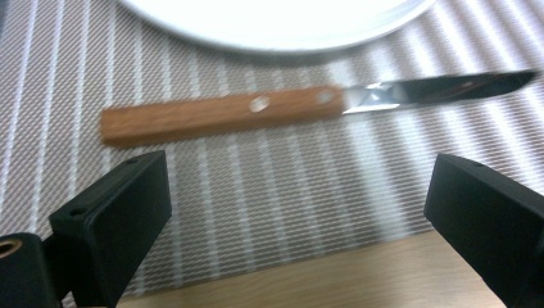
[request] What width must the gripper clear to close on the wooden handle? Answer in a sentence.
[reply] The breadth of the wooden handle is about 1.4 cm.
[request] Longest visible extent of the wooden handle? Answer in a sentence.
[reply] The physical length of the wooden handle comes to roughly 9.5 cm.
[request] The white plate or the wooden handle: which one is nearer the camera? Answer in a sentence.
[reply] Comparing the white plate and the wooden handle, the smaller distance from the camera belongs to the wooden handle.
